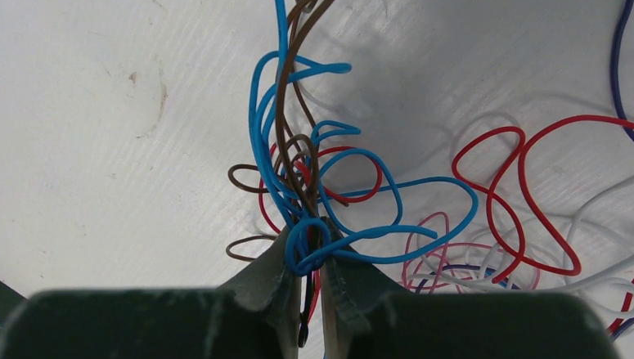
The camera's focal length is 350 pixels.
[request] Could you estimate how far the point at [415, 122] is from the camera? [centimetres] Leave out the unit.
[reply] 13.9
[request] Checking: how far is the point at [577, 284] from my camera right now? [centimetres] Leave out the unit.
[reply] 15.2
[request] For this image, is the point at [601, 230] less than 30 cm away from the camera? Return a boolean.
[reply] true
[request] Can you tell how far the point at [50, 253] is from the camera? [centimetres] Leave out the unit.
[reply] 24.0
